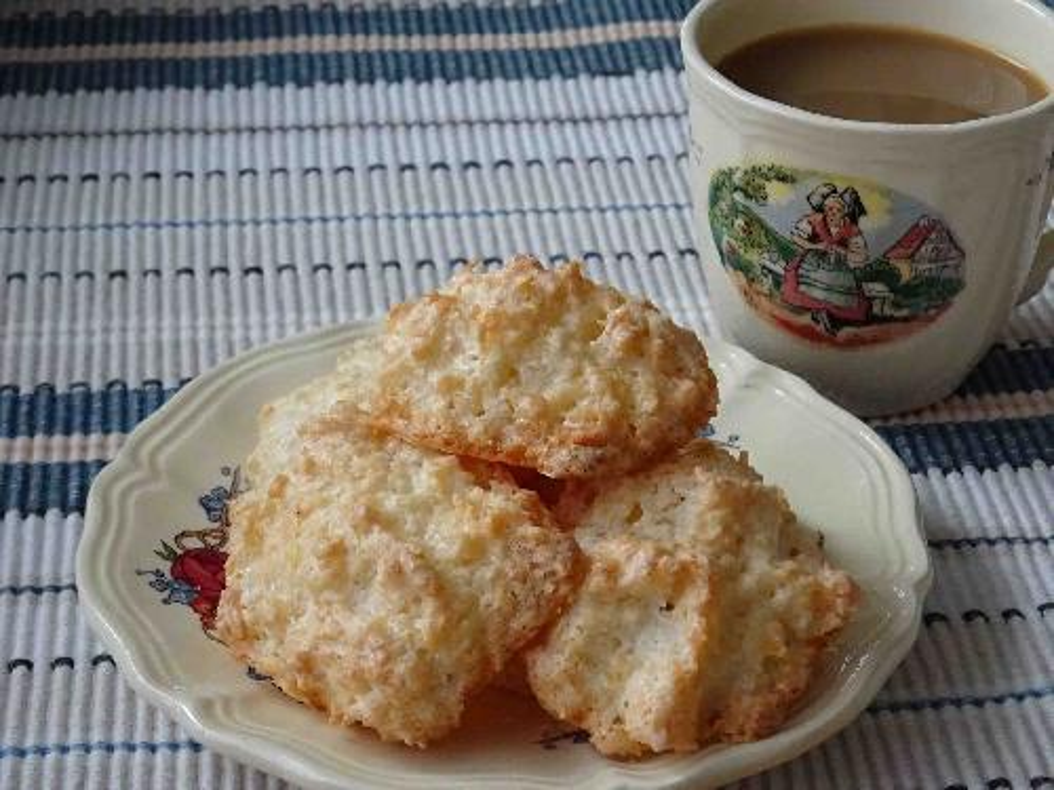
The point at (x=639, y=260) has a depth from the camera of 0.609 meters.
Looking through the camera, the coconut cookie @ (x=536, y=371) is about 0.453 meters away.
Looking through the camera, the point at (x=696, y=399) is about 0.454 meters away.
